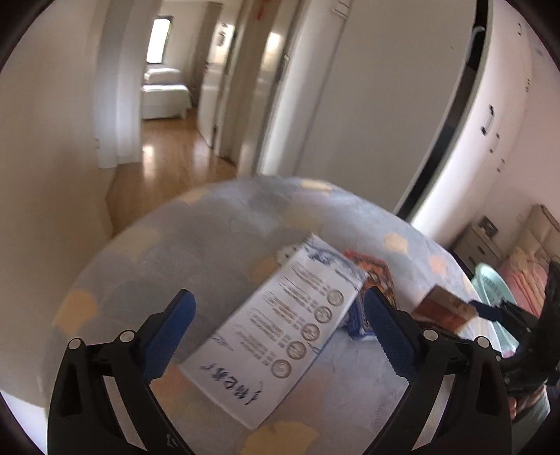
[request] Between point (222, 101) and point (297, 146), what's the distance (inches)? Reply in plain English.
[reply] ~52.1 inches
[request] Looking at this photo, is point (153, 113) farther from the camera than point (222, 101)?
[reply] Yes
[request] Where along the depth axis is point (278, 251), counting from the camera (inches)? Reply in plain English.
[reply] The depth is 8.7 inches.
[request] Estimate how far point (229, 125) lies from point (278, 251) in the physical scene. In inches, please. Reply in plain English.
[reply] Approximately 76.7 inches.
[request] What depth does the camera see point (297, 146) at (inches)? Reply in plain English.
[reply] Depth: 37.0 inches.
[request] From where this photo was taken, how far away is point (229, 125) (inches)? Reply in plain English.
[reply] 71.4 inches.
